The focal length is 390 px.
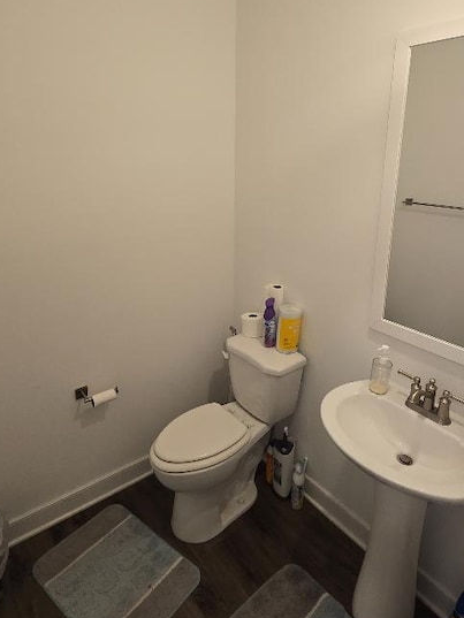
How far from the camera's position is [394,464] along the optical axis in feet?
4.05

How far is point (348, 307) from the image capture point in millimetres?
1582

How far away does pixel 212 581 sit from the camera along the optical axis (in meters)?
1.68

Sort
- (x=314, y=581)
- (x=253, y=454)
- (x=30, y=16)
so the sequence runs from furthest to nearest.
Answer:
(x=253, y=454) > (x=314, y=581) > (x=30, y=16)

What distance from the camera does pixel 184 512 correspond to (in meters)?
1.81

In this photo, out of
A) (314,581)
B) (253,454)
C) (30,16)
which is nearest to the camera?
(30,16)

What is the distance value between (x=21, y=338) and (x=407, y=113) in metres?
1.66

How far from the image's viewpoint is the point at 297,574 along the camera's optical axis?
5.56 feet

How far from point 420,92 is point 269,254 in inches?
37.6

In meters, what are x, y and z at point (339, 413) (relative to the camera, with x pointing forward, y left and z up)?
(1.36, -0.37, -0.34)

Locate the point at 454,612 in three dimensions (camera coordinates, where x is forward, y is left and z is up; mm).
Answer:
(1421, -760, -1008)

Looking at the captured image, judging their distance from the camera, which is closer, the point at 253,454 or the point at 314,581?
the point at 314,581

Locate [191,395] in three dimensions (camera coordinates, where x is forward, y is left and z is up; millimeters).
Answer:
(2229, 204, -444)

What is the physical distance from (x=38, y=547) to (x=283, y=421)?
45.9 inches

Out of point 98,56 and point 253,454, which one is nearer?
point 98,56

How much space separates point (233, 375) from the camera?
6.48 feet

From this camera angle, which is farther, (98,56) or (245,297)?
(245,297)

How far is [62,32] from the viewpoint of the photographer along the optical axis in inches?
53.2

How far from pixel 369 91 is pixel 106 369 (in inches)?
63.1

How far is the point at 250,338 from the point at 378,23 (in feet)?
4.68

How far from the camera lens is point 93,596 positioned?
5.43ft

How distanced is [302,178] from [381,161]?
0.38 metres

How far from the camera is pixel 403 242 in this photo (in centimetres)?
134
